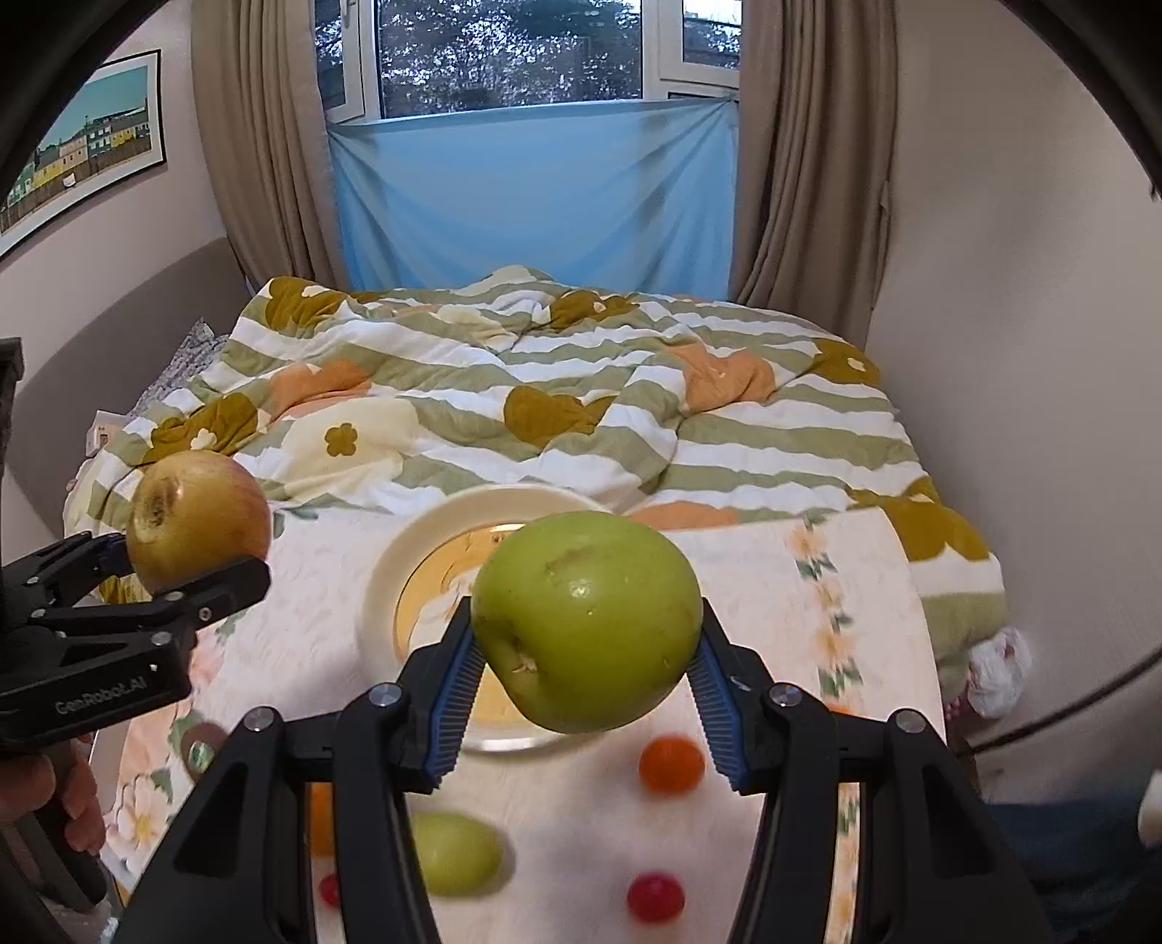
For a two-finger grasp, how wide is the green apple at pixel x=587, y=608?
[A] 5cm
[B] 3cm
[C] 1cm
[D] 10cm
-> [A] 5cm
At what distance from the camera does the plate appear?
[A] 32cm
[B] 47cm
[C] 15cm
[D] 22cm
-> [A] 32cm
